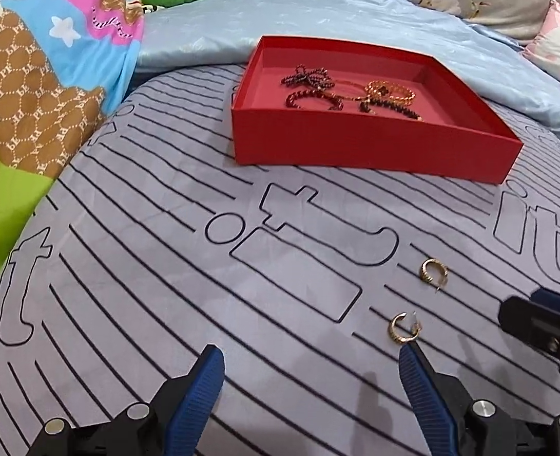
Operator: the surface at (264, 270) vs the surface at (284, 160), which is further away
1: the surface at (264, 270)
2: the surface at (284, 160)
Robot: 2
Operator: Quick one: depth of the surface at (277, 378)?
1: 135 mm
2: 225 mm
Robot: 1
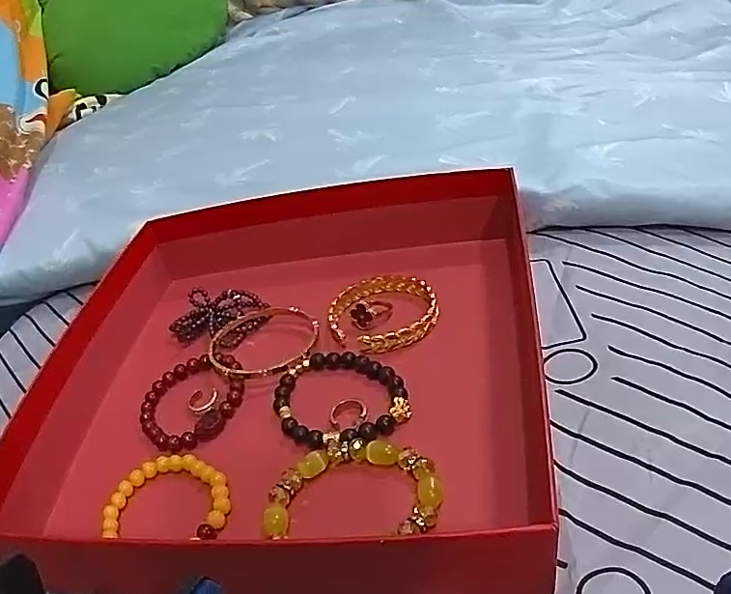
Operator: the surface at (451, 570) vs the surface at (417, 389), which is further away
1: the surface at (417, 389)
2: the surface at (451, 570)
Robot: 1
Operator: Quick one: depth of the surface at (41, 542)?
1: 181 mm
2: 108 mm
Robot: 1
